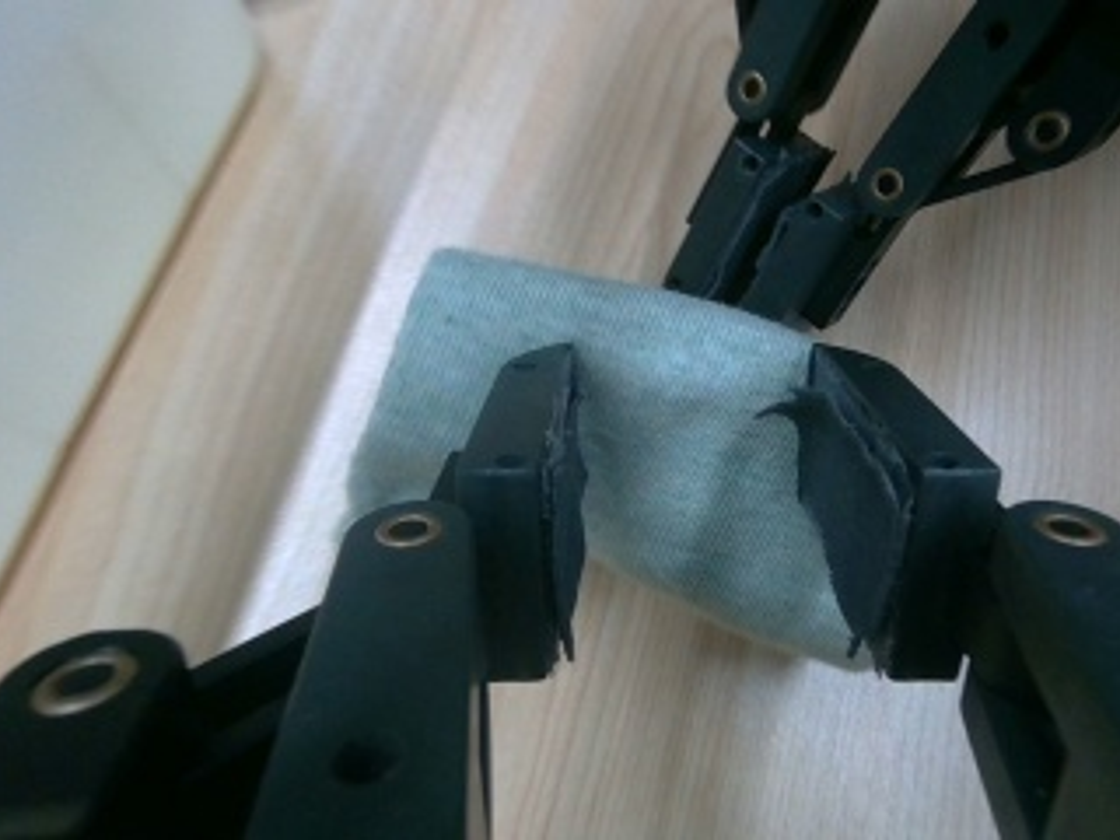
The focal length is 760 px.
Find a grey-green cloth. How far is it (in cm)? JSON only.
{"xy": [701, 530], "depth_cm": 10.5}
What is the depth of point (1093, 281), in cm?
16.5
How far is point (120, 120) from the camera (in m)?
0.134
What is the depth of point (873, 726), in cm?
13.3
